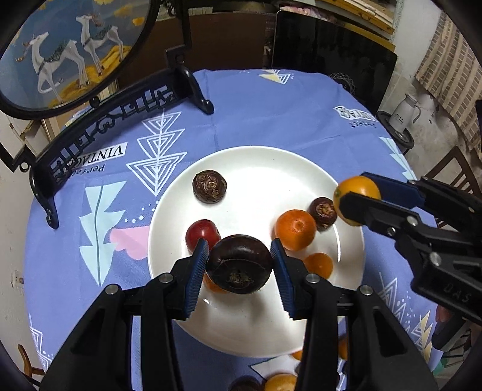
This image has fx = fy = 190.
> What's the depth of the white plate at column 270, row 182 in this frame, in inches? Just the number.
9.8
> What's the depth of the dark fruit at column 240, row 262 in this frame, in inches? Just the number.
3.9
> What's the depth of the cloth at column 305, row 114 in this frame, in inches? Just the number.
13.4
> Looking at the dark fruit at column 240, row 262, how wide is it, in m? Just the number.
0.038
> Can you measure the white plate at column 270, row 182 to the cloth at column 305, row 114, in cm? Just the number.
20.0
